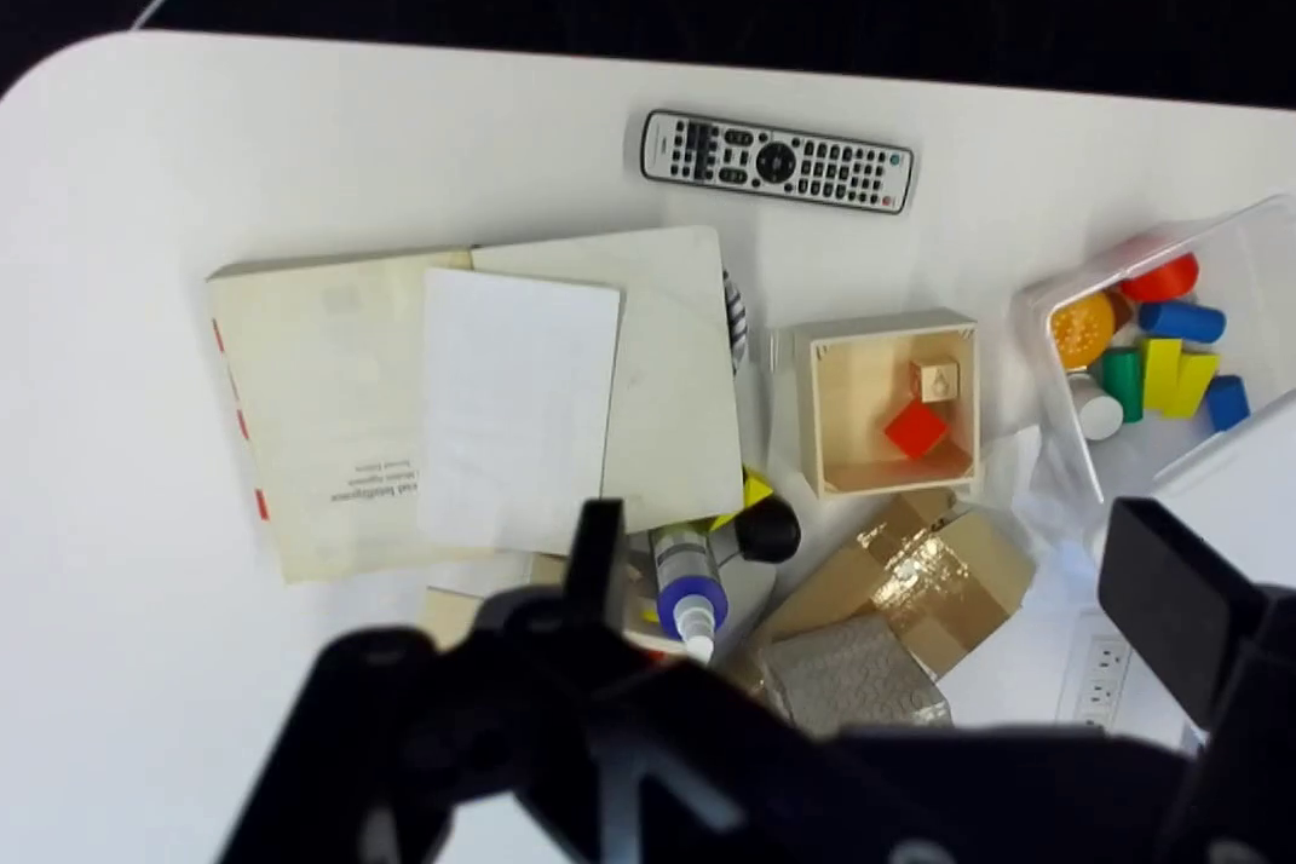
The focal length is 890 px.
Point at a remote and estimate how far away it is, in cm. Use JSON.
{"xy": [701, 151], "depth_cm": 66.0}
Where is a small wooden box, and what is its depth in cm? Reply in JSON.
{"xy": [857, 353], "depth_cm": 73.4}
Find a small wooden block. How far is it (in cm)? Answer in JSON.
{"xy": [1163, 347], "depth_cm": 73.7}
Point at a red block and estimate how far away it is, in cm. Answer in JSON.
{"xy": [915, 430], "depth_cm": 72.7}
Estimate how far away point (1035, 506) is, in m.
0.753
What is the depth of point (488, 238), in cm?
67.8
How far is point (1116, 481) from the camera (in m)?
0.787
